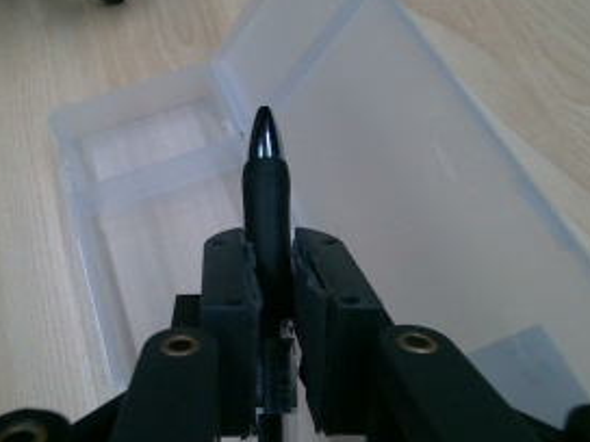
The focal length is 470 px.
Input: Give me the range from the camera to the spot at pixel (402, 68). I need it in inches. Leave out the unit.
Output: 8.9
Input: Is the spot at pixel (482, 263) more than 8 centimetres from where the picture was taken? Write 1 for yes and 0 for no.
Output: 1
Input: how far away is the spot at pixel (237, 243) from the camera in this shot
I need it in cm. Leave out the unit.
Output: 9.6
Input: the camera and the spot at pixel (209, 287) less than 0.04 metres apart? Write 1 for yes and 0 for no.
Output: 0
